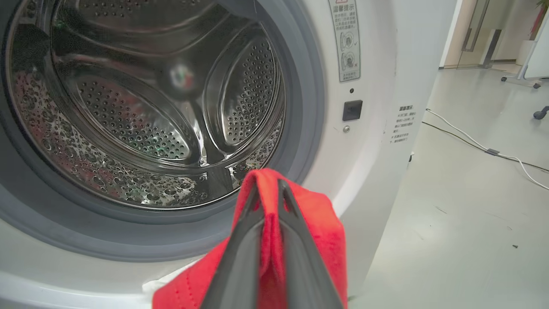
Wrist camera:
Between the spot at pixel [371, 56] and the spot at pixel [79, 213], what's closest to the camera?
the spot at pixel [371, 56]
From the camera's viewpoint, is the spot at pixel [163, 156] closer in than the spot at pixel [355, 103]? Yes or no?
no
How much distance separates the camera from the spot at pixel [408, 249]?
621 millimeters
